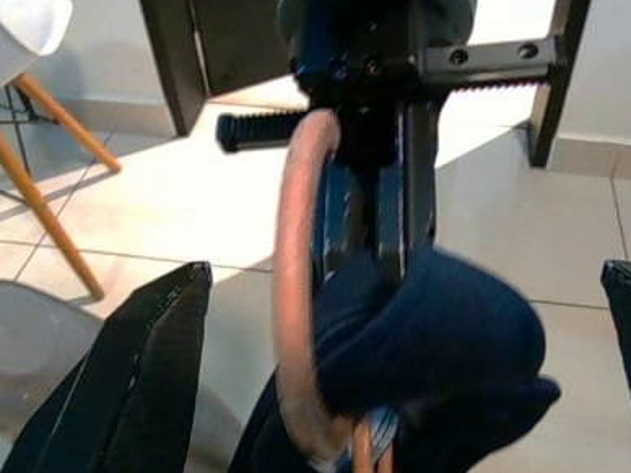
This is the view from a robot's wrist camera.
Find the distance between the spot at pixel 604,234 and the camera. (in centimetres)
115.0cm
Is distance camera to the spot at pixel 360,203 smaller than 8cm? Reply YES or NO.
NO
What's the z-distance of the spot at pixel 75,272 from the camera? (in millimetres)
1224mm
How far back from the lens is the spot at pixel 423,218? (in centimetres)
16.2cm
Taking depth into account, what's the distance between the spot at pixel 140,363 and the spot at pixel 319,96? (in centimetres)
11.4cm
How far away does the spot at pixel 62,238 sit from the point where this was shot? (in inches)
43.2in
